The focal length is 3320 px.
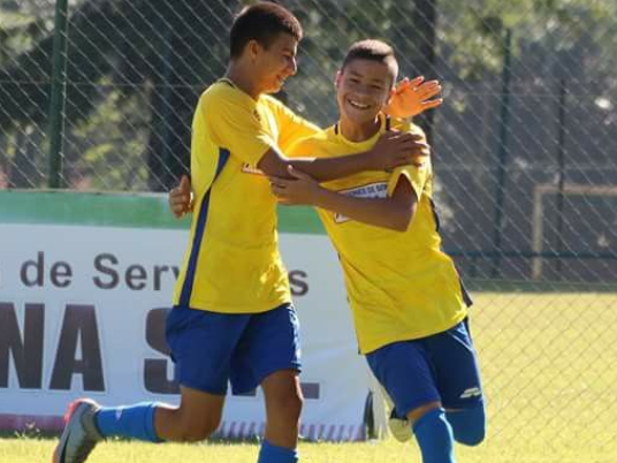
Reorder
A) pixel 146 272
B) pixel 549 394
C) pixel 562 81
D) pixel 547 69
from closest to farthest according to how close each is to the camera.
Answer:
1. pixel 146 272
2. pixel 549 394
3. pixel 562 81
4. pixel 547 69

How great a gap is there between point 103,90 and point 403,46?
16789mm

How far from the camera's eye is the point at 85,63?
2098cm

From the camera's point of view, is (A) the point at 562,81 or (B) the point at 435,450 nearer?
(B) the point at 435,450

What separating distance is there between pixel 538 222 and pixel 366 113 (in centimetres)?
3532

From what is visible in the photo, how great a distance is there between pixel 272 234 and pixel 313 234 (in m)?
4.84

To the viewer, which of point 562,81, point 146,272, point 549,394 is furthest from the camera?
point 562,81

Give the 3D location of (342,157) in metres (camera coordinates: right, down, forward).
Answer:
(0.12, -0.26, 11.44)

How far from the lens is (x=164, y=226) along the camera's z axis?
16.9m

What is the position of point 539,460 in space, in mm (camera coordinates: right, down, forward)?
(1110, 1099, 15959)

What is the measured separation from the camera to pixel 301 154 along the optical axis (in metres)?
12.1

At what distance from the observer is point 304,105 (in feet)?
118

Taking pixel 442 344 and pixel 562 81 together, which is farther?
pixel 562 81

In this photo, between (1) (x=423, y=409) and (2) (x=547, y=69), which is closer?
(1) (x=423, y=409)

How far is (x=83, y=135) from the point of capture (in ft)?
88.3

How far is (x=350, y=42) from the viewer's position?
3518cm

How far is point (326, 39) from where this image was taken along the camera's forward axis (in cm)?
3594

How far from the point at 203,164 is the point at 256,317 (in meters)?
0.60

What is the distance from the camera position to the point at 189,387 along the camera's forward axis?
11997 millimetres

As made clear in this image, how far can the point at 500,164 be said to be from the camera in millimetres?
39419

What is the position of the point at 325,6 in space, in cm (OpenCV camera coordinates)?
(18, -244, 3603)

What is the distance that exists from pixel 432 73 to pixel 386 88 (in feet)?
74.8

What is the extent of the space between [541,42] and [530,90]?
3.17 m
